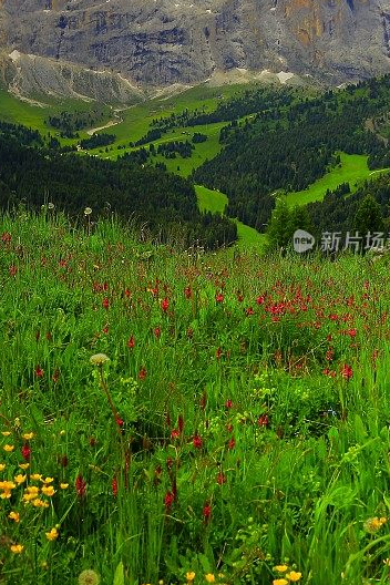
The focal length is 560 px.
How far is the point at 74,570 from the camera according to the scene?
2.85m

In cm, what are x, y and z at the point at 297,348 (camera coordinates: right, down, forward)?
(127, 68, 716)

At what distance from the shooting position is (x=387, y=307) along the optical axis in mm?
9543

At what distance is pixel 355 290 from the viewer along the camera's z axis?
10099 mm

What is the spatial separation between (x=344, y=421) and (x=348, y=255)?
11.6 meters

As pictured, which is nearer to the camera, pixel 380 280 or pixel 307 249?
pixel 380 280

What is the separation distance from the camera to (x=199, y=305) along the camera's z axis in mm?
7375

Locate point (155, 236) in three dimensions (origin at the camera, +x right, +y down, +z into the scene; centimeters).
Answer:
(-86, -122, 1215)

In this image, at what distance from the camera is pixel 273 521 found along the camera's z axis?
10.4ft

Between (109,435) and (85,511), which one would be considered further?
(109,435)

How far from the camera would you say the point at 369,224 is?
253 feet

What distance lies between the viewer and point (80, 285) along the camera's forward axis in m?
7.62

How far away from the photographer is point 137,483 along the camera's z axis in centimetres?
355

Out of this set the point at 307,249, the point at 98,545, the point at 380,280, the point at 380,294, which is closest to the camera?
the point at 98,545

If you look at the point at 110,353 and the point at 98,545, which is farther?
the point at 110,353

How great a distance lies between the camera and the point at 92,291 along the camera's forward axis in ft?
24.6

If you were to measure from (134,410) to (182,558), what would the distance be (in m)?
1.72

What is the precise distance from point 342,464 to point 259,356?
281cm

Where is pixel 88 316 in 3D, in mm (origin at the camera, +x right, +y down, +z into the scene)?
(-1234, 270, 6508)

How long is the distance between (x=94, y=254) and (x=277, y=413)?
225 inches

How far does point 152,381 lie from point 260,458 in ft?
5.22

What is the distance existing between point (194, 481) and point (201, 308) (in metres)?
3.84

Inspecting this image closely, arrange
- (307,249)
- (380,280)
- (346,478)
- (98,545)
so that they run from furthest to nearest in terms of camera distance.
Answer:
(307,249) > (380,280) > (346,478) > (98,545)
